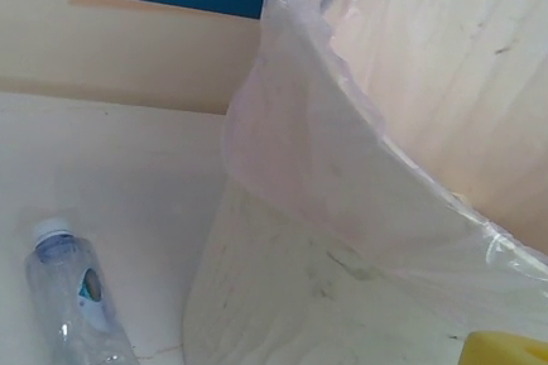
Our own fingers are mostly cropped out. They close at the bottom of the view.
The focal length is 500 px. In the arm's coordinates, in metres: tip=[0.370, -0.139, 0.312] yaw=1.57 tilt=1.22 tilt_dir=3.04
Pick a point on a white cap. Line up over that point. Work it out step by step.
White cap: at (52, 230)
Where the gripper would land: below the picture
Offset right in the picture ≈ -0.059 m
Offset up in the picture ≈ 0.199 m
Picture right, in the arm's axes = (cos(yaw), sin(yaw)) = (cos(1.57), sin(1.57)) = (0.001, 1.000)
Picture up, in the arm's axes = (-sin(yaw), cos(yaw)) = (-1.000, 0.001)
Move = offset right × picture right + offset up × picture up = -0.059 × (0.001, 1.000) + 0.199 × (-1.000, 0.001) = (-0.199, -0.059) m
Target = tip + move = (0.370, -0.139) + (-0.199, -0.059) = (0.171, -0.198) m
Length of the move = √((-0.199)² + (-0.059)²) = 0.208 m
Lined up to begin with (within 0.02 m)? 0.208 ≥ 0.02, so no
